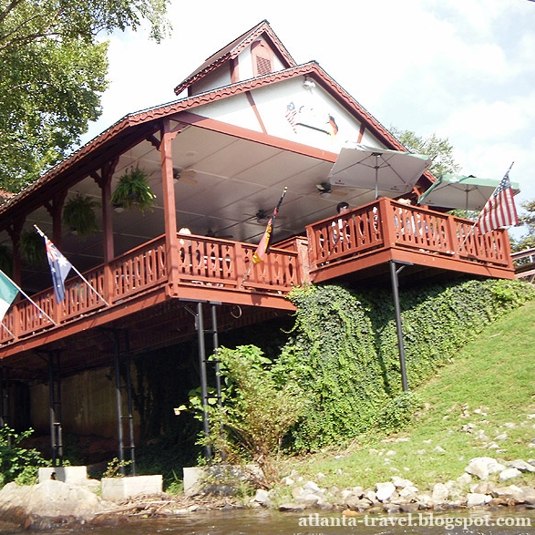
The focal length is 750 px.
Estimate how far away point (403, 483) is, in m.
9.867
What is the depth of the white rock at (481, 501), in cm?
907.8
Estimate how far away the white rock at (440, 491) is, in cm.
939.1
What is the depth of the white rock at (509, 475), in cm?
939.1
